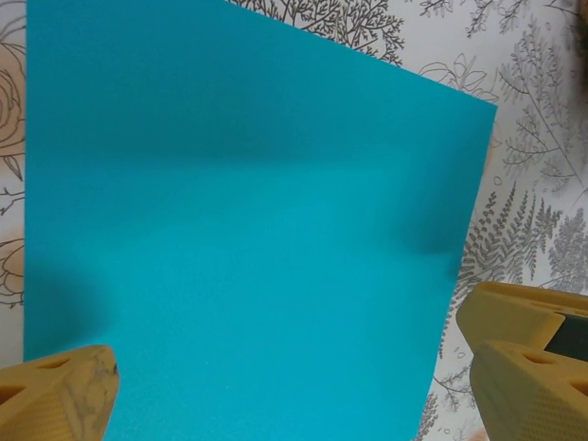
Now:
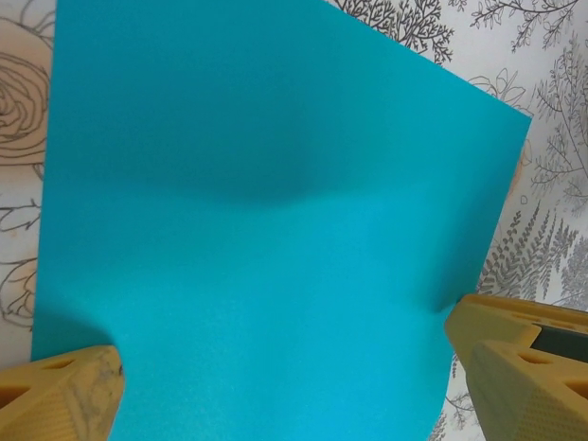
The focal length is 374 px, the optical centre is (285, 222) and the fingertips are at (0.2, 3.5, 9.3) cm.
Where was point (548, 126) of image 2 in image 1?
[516, 108]
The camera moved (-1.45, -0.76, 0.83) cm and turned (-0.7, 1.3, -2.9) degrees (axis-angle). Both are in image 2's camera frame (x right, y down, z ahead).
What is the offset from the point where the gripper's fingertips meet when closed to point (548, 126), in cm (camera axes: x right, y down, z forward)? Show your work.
In image 1: (516, 108)
Lens distortion: small
Without the rotation = (516, 108) rotated by (0.7, -1.3, 2.9) degrees = (511, 116)
Shift in x = 511 − 548 = -37 px
Pixels from centre = 511 − 285 = 226 px
Depth = (focal length × move right − pixels from centre × move ahead) ÷ shift = (374 × (-1.45) − 226 × 0.83) ÷ (-37) = (-542.3 − 187.58) ÷ (-37) = -729.88 ÷ (-37) = 19.7 cm
Right of the camera ≈ 14.0 cm
Down from the camera ≈ -5.1 cm
From the fingertips = (right, down, depth) − fingertips = (14.0, -5.1, 19.7) − (0.2, 3.5, 9.3) = (13.8, -8.6, 10.4) cm
Between the fingers? no
